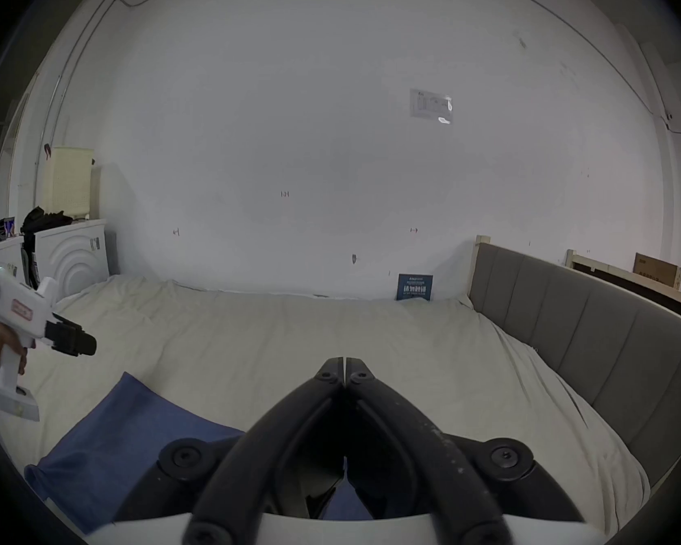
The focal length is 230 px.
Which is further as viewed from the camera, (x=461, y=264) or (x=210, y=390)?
(x=461, y=264)

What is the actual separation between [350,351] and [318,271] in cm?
53.0

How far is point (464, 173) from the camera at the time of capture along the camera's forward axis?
960 mm

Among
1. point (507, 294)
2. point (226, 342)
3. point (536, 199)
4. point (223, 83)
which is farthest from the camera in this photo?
point (536, 199)

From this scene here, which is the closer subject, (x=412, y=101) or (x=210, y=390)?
(x=210, y=390)

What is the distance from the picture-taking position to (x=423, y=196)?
999 mm

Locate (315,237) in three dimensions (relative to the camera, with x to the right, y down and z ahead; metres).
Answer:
(-0.116, -0.160, 1.057)

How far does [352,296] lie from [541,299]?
2.675ft

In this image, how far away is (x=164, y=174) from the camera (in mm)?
977

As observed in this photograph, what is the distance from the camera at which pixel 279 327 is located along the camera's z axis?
2.446ft

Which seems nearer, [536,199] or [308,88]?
[308,88]

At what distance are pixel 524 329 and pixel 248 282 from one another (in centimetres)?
119.8

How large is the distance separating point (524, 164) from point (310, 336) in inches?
54.84

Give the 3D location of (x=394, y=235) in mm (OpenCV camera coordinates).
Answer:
(251, -171, 1049)

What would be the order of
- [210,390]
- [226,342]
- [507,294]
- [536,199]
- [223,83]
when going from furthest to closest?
[536,199]
[223,83]
[507,294]
[226,342]
[210,390]

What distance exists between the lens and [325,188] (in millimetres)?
1000

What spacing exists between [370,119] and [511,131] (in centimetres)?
80.9

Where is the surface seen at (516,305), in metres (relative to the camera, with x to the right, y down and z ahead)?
(0.605, 0.123, 0.642)

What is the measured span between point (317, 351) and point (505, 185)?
1.211 metres

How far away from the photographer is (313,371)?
539mm

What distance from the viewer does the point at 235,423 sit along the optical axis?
1.166 feet

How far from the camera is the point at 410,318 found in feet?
2.787

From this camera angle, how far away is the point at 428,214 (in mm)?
1019
